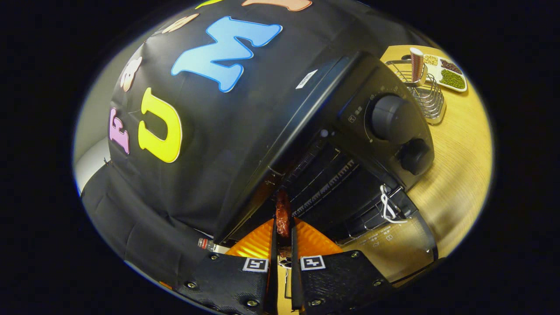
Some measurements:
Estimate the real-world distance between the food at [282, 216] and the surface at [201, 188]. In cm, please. 59.4 centimeters
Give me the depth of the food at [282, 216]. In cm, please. 11.3 centimeters
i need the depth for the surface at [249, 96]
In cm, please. 37.1 centimeters
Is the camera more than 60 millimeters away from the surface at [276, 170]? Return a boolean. True
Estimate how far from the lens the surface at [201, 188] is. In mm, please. 567 millimeters
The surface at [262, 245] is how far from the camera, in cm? 8.1 centimeters
